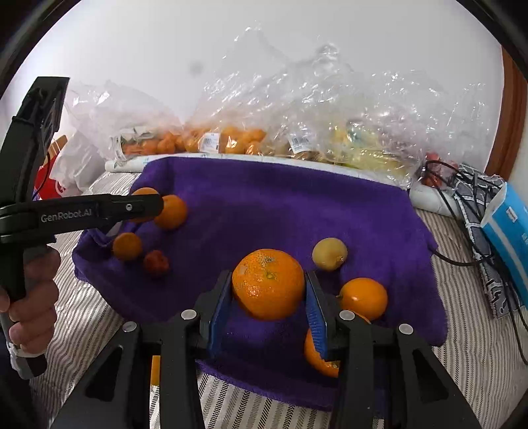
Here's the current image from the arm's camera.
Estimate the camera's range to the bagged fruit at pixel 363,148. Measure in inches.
8.6
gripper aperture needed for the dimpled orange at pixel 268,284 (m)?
0.040
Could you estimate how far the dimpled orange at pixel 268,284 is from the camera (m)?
0.098
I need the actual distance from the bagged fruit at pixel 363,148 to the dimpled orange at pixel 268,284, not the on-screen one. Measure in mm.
208
